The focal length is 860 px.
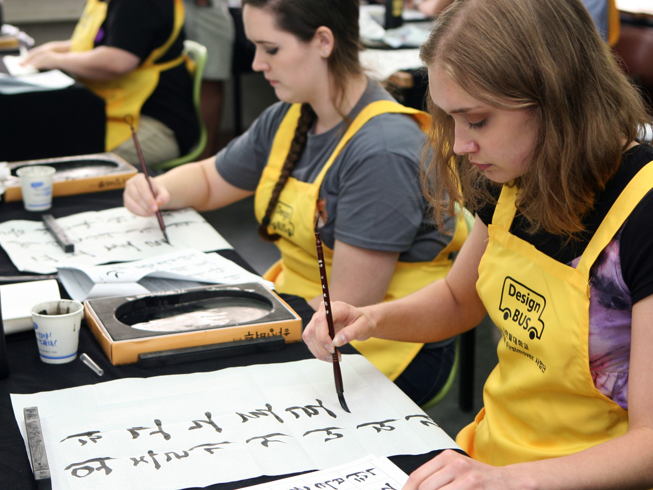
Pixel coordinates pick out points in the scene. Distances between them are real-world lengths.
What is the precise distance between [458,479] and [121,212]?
3.95ft

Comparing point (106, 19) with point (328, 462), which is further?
point (106, 19)

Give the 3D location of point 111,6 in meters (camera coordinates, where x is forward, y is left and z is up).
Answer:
(3.07, 0.77, 0.85)

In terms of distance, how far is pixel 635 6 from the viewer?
5476 mm

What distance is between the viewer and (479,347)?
9.53 ft

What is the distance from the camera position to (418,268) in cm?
167

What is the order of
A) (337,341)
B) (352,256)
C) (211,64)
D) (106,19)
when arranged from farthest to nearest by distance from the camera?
(211,64), (106,19), (352,256), (337,341)

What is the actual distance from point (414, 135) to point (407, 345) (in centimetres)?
39

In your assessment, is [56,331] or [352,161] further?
[352,161]

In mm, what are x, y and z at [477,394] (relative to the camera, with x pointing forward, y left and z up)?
(2624, -459, -455)

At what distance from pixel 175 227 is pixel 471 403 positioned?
3.68 ft

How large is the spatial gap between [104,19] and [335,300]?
2.00 meters

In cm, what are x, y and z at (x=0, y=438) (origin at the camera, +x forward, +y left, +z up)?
(102, 38, -23)

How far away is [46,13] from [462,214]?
13.4ft

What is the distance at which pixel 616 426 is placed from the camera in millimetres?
1103

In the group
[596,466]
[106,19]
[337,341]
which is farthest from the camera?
[106,19]

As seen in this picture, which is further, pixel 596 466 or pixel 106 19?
pixel 106 19

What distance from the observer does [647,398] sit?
952 millimetres

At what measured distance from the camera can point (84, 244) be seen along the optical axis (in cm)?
167

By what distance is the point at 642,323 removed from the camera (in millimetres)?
970

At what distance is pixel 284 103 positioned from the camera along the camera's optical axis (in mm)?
1840

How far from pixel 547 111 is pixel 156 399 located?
0.59 meters

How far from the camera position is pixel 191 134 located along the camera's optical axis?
3.39m
